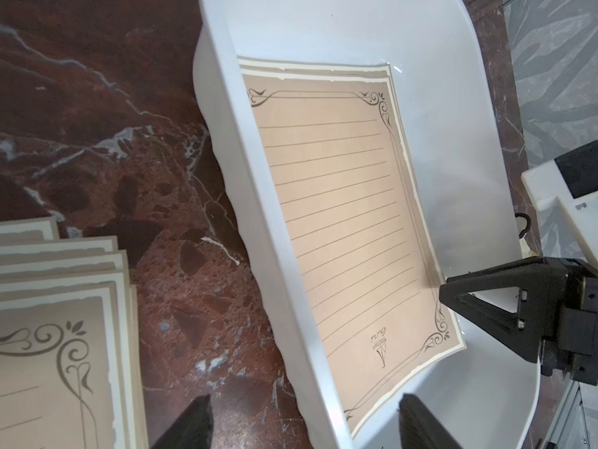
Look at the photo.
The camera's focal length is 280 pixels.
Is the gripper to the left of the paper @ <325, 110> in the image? Yes.
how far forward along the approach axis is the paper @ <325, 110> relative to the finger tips 7.2 in.
